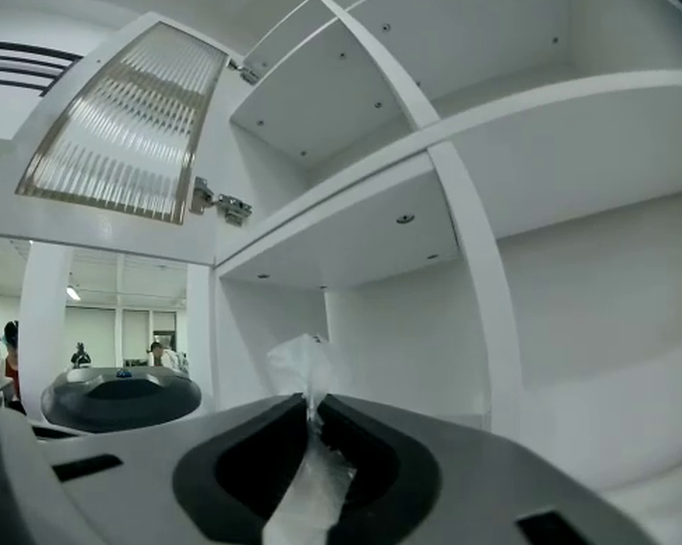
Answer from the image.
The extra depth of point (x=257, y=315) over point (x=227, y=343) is 5.0 centimetres.
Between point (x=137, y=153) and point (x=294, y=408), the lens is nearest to point (x=294, y=408).
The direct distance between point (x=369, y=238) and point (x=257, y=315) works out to 19.0 centimetres.
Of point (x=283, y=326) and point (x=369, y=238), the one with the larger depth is point (x=283, y=326).
